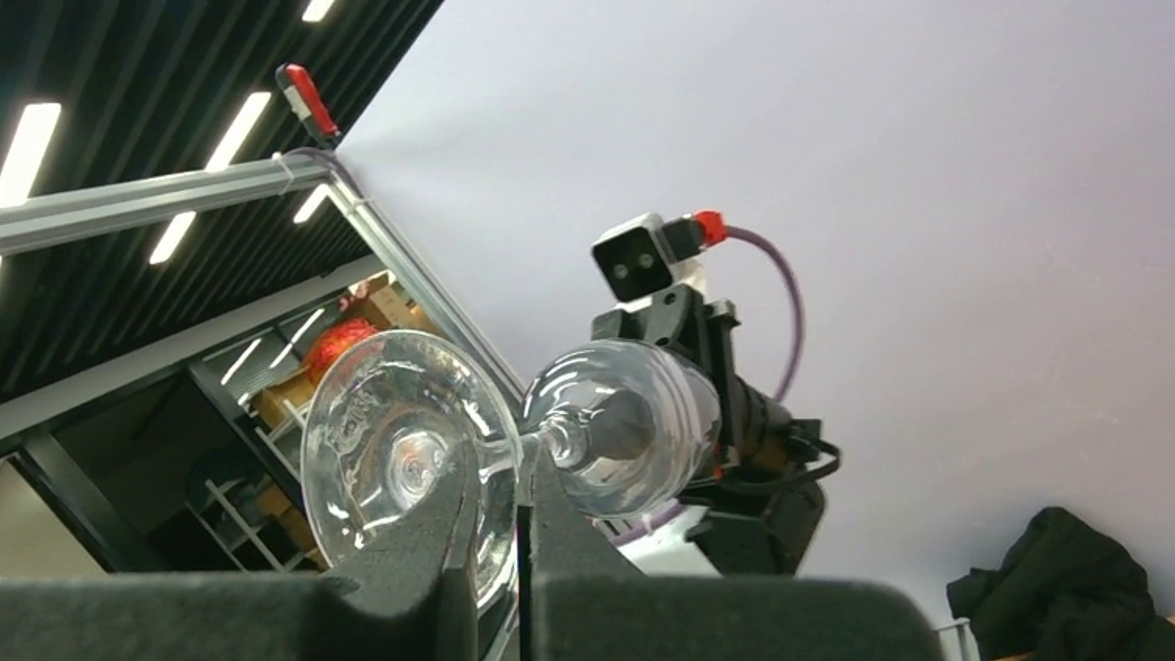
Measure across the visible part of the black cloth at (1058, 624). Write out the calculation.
Actual size ≈ 14.7 cm
Edges: (1013, 656), (1143, 568)
Apparent size = √((1143 - 1013)² + (656 - 568)²) = 157 px
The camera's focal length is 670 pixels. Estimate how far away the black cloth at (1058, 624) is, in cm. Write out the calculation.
Distance = focal length · actual size / apparent size = 670 · 14.7 / 157 = 62.7 cm
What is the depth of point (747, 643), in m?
0.03
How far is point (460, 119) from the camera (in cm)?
78.9
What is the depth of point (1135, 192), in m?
0.57
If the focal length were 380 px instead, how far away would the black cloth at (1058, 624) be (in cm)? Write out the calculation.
Distance = focal length · actual size / apparent size = 380 · 14.7 / 157 = 35.6 cm
